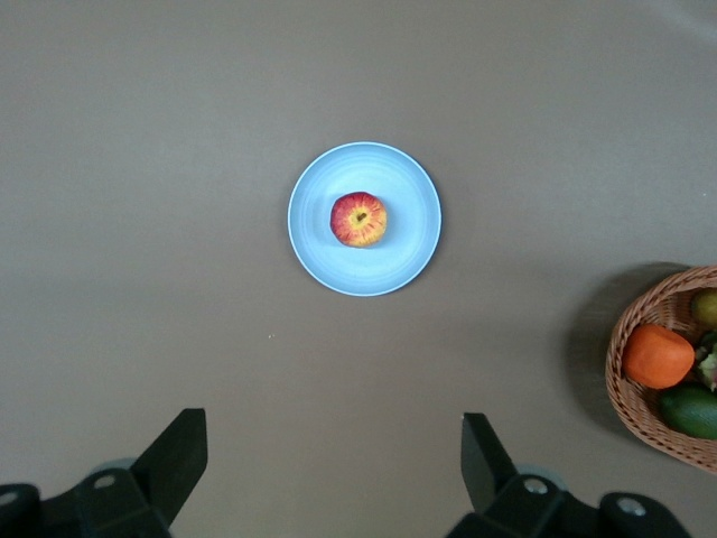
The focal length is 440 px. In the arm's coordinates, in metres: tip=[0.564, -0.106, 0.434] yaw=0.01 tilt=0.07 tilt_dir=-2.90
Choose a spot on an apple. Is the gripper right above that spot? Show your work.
Apple: at (360, 218)
Where the gripper would land: (377, 287)
Gap right in the image ≈ -0.017 m
Gap up in the image ≈ 0.090 m
Image right, in the arm's axes = (cos(yaw), sin(yaw)) = (cos(0.01), sin(0.01)) = (1.000, 0.010)
Image up, in the arm's axes = (-sin(yaw), cos(yaw)) = (-0.010, 1.000)
Move = gap right × image right + gap up × image up = -0.017 × (1.000, 0.010) + 0.090 × (-0.010, 1.000) = (-0.018, 0.090) m
Target = tip + move = (0.564, -0.106) + (-0.018, 0.090) = (0.546, -0.016) m
Length of the move = √((-0.018)² + 0.090²) = 0.092 m
Lined up (within 0.02 m)? 0.092 ≥ 0.02, so no
